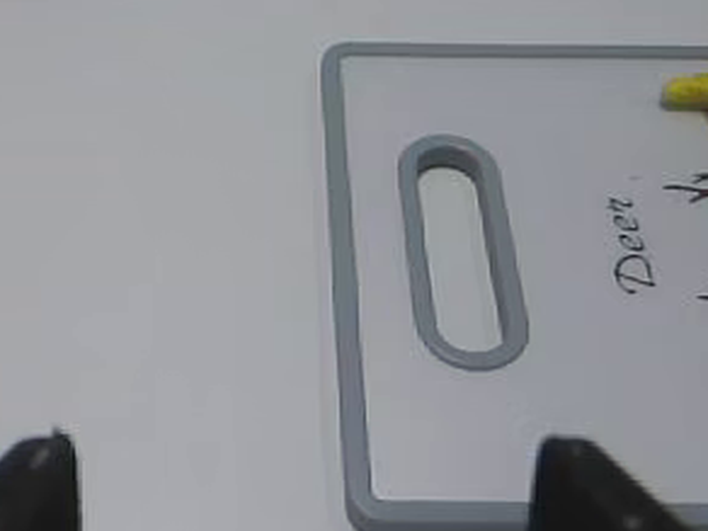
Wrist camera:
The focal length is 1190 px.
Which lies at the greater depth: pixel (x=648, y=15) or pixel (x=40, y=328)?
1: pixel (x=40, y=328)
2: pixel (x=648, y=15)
2
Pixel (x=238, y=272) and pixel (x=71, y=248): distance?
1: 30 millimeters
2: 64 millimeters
2
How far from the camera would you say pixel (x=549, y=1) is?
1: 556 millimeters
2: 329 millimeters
1
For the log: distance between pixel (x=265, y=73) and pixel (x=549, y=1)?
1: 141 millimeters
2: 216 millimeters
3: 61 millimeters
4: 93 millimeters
1
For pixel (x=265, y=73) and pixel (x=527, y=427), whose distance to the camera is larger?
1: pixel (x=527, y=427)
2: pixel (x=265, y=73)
2
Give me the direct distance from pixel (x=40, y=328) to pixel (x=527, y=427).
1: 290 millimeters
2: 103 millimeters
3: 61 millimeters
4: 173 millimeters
4
